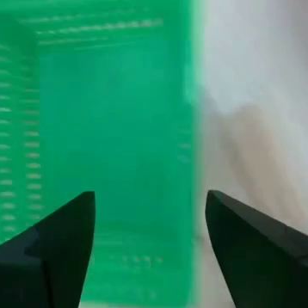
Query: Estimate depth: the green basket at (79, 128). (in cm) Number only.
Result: 20
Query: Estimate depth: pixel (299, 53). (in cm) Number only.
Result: 20
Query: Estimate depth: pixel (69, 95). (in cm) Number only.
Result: 20
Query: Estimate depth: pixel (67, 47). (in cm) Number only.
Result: 20
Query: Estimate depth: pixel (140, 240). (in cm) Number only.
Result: 21
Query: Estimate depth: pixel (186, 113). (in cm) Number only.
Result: 20
